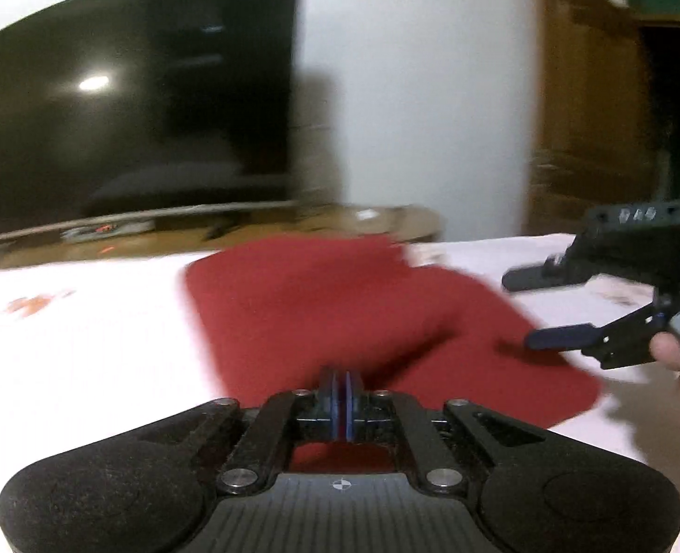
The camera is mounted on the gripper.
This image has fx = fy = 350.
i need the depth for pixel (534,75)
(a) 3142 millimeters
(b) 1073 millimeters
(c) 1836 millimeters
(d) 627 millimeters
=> b
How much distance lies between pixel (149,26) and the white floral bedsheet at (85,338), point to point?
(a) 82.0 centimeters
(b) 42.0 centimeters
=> a
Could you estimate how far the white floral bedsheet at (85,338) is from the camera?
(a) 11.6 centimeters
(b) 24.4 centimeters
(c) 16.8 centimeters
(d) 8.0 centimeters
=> b
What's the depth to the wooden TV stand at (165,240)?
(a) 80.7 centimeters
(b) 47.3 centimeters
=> a
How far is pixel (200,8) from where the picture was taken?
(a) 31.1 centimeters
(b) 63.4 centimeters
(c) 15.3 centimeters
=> b
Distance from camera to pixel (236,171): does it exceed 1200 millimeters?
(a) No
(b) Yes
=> a
